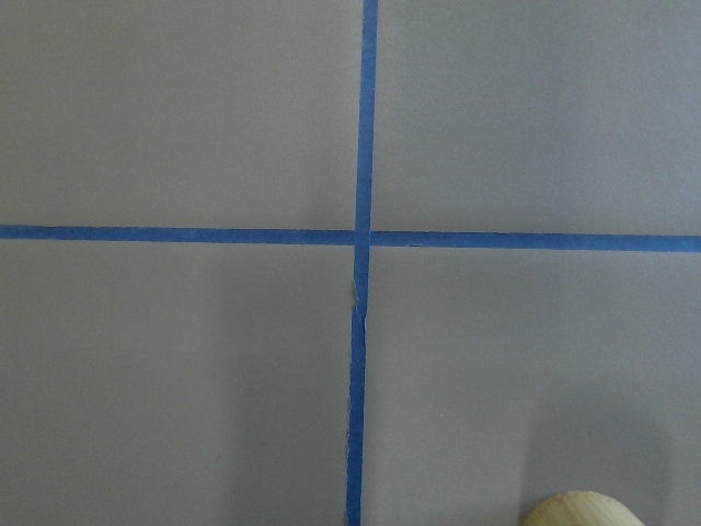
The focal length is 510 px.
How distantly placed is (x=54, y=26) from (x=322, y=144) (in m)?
0.220

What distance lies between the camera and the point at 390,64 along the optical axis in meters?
0.341

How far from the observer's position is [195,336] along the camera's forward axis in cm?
34.8

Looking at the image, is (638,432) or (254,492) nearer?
(638,432)

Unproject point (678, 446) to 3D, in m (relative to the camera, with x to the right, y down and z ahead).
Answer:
(0.202, 0.114, 0.311)

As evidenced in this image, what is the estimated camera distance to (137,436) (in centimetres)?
35.0

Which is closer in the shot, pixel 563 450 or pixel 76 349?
pixel 563 450

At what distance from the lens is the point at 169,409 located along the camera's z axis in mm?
348

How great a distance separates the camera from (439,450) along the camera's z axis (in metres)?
0.327

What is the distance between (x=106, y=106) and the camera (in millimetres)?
361

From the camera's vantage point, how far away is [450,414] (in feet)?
1.074

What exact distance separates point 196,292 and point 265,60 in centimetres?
16.7

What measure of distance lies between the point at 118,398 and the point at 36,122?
0.209 m

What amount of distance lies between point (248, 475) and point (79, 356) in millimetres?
145

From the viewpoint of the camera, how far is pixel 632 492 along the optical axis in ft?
1.027

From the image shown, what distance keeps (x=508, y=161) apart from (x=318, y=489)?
0.816ft

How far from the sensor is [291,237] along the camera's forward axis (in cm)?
34.3

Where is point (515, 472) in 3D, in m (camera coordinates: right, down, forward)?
(0.104, 0.134, 0.321)

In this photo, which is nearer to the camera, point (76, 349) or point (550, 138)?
point (550, 138)

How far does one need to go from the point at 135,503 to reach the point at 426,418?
0.209 meters

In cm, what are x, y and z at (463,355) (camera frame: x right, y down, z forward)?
(7.2, 6.1, 32.8)
